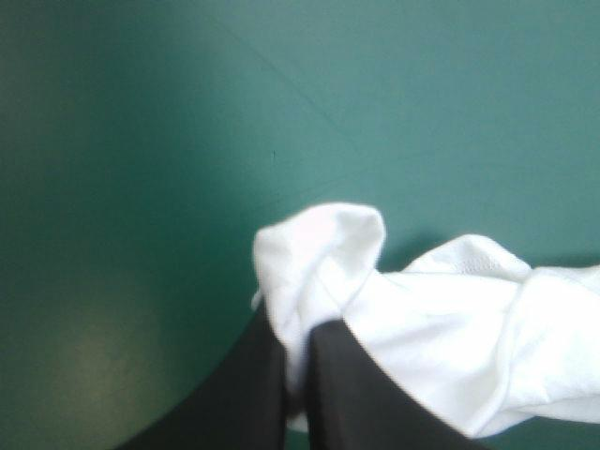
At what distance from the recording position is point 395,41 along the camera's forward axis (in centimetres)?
25.3

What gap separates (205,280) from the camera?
0.242 metres

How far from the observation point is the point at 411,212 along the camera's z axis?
0.819 feet

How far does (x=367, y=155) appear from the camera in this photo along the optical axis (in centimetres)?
24.9

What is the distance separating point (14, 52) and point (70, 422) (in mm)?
190

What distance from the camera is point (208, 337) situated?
0.790 ft

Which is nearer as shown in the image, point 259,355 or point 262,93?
point 259,355

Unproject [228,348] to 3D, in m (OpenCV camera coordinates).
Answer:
(-0.035, 0.076, 0.241)

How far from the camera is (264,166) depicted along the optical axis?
9.68 inches

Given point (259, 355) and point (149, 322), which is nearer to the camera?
point (259, 355)

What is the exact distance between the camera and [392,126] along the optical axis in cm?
25.1

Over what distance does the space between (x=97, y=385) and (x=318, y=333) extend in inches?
7.45

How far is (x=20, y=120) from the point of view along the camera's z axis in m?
0.239

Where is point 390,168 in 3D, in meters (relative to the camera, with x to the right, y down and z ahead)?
(0.051, -0.018, 0.250)

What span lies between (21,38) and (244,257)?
16.1 cm

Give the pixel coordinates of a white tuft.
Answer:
(320, 254)

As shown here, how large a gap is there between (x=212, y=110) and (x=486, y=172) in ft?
0.495
